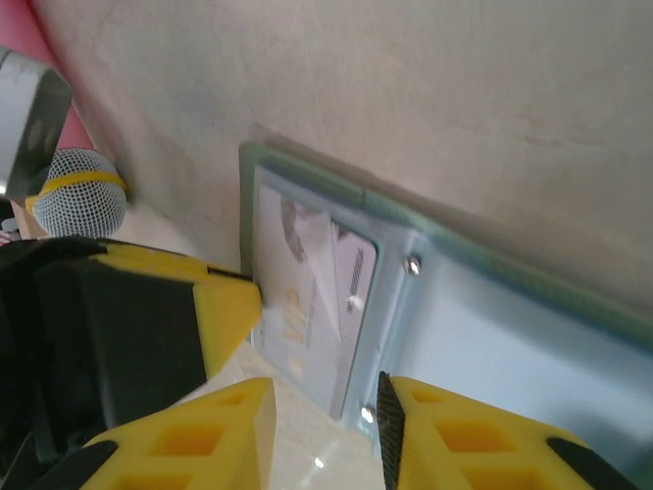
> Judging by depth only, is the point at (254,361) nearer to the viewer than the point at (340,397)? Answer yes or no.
no
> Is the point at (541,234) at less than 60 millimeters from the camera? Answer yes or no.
no
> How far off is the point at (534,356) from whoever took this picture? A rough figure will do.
100 millimeters
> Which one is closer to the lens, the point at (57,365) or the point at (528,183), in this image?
the point at (528,183)
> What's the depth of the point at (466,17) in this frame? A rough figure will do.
96 millimeters
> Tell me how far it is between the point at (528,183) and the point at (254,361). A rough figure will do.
163 millimeters
